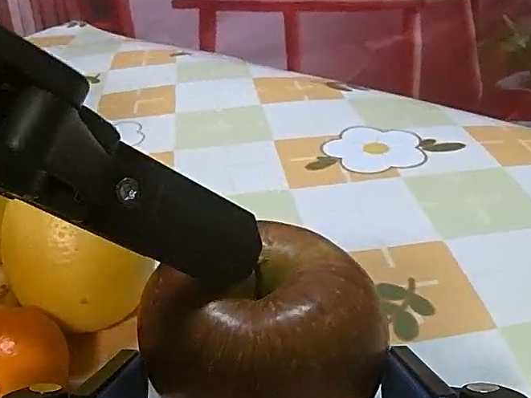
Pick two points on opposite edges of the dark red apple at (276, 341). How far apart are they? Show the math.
Physical size ≈ 5.2 cm
Edges: (159, 393), (377, 298)
Size in pixels = √((377 − 159)² + (393 − 298)²) = 238 px
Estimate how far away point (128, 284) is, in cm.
19.3
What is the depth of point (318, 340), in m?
0.118
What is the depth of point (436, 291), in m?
0.211
